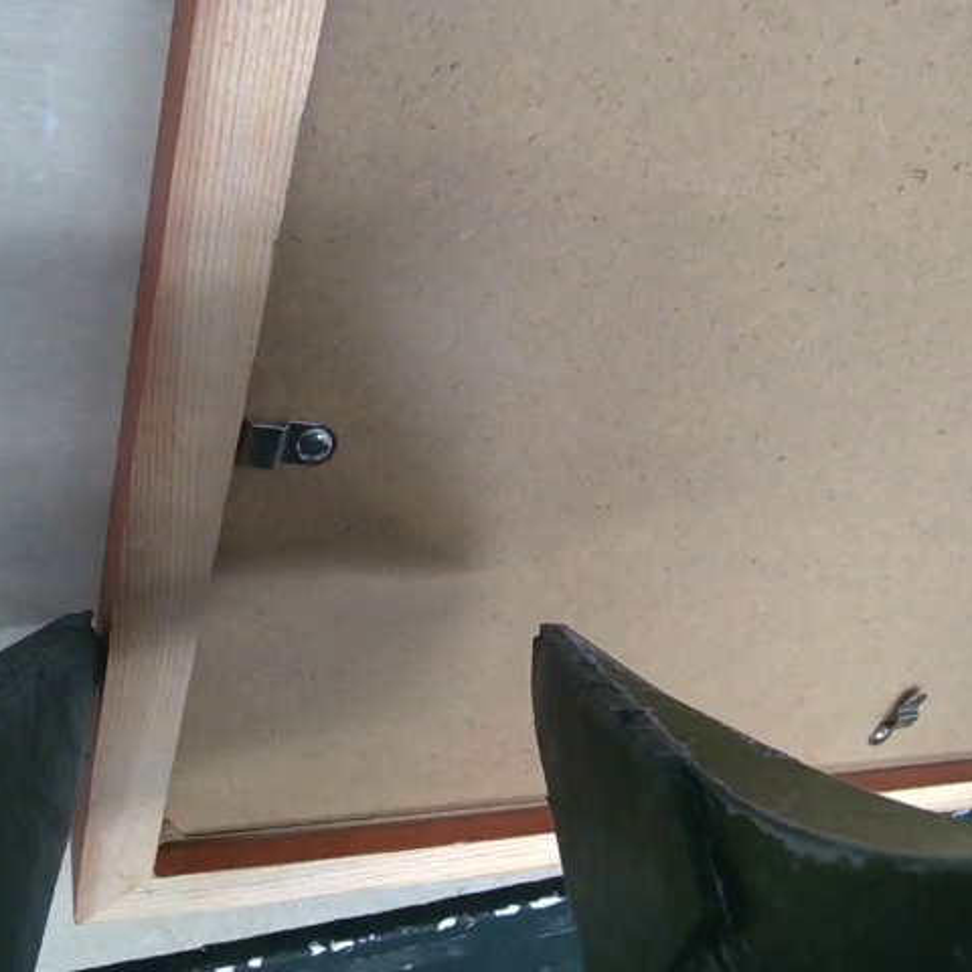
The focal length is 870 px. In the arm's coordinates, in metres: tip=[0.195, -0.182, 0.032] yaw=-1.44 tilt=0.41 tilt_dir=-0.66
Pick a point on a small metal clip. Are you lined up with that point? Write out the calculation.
Small metal clip: at (908, 709)
Spot straight below the gripper: (296, 586)
Error right in the picture ≈ 0.181 m
Error up in the picture ≈ -0.085 m
Picture right, in the arm's axes = (cos(yaw), sin(yaw)) = (cos(-1.44), sin(-1.44)) = (0.130, -0.991)
Picture up, in the arm's axes = (-sin(yaw), cos(yaw)) = (0.991, 0.130)
Move = error right * picture right + error up * picture up = 0.181 * (0.130, -0.991) + (-0.085) * (0.991, 0.130) = (-0.061, -0.190) m
Goal = tip + move = (0.195, -0.182) + (-0.061, -0.190) = (0.134, -0.372) m
Length of the move = sqrt((-0.061)^2 + (-0.190)^2) = 0.200 m
Lined up (within 0.02 m)? 0.200 >= 0.02, so no
